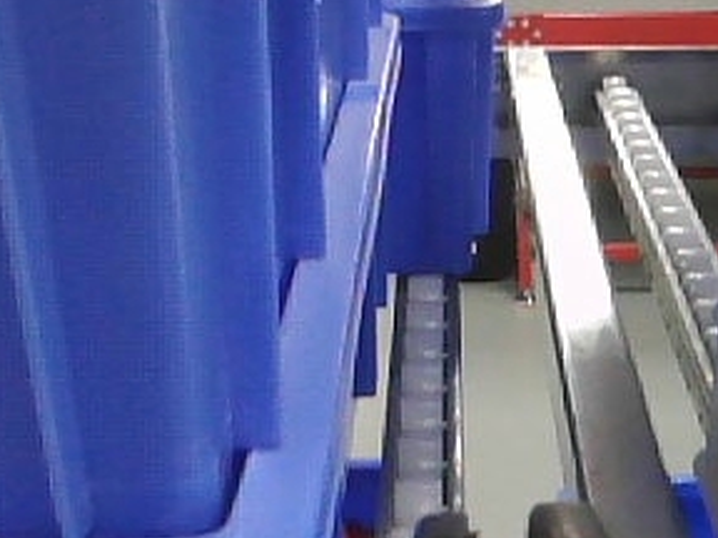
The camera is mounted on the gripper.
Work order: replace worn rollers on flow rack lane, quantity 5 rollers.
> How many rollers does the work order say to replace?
The work order says to replace 5 rollers.
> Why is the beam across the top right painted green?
The beam across the top right is red, not green.
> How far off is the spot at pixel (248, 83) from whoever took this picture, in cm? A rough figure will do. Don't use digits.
twenty-two centimetres
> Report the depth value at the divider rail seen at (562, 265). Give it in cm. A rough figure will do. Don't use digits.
seventy-four centimetres
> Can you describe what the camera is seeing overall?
Large blue plastic bins fill the left side of the view, with another blue bin further back near the middle. To the right are metal rails and roller tracks on a rack with a red beam across the back. A pale grey floor shows through the gaps.
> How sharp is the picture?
Somewhat soft and grainy
